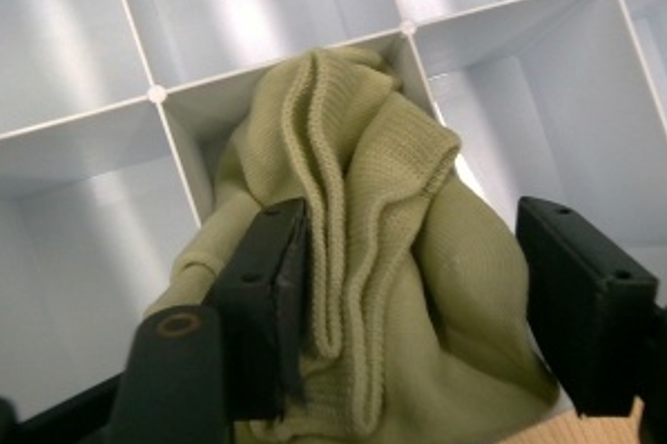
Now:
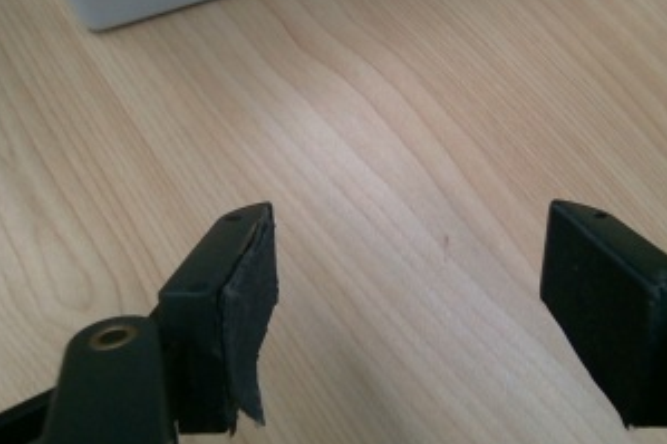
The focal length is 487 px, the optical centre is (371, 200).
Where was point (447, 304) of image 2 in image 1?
out of view
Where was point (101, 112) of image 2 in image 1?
out of view
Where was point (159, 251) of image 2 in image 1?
out of view
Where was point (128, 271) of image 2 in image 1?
out of view
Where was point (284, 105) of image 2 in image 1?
out of view
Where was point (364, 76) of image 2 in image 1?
out of view
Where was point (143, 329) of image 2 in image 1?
on the gripper
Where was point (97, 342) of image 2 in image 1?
on the gripper
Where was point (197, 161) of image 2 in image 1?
out of view
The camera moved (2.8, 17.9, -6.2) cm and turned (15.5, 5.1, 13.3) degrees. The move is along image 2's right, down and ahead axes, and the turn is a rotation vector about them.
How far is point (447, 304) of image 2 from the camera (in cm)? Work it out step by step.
Match in image 1: out of view, so can't triangulate
Depth ≈ 16.7 cm
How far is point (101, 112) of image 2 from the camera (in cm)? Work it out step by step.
Match in image 1: out of view, so can't triangulate
Depth ≈ 16.6 cm
